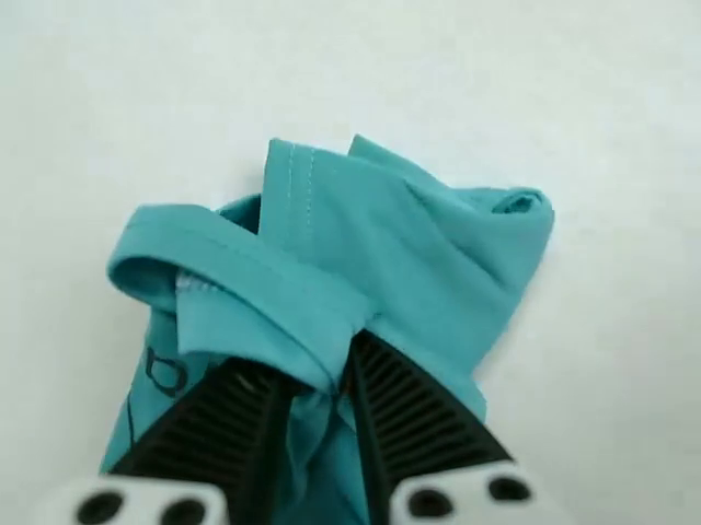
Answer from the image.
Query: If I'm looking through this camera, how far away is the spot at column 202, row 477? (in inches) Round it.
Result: 3 inches
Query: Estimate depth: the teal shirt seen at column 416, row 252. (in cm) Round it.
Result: 15 centimeters
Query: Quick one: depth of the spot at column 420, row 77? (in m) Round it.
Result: 0.18 meters
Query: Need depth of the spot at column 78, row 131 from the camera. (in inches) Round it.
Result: 8 inches
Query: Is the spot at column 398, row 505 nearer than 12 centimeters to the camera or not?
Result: Yes
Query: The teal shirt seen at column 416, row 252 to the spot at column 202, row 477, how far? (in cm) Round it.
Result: 9 centimeters
